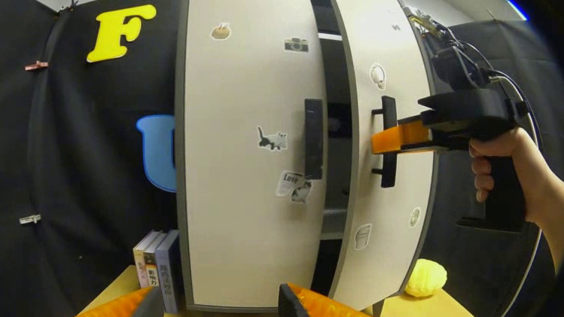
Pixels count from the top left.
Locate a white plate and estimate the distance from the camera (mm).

I can't answer that: there isn't a white plate in the photo.

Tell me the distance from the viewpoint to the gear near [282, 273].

The camera can't see the gear from here.

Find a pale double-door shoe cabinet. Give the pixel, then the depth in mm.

[251, 128], 398 mm

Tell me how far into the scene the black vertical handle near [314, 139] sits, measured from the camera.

Roughly 379 mm.

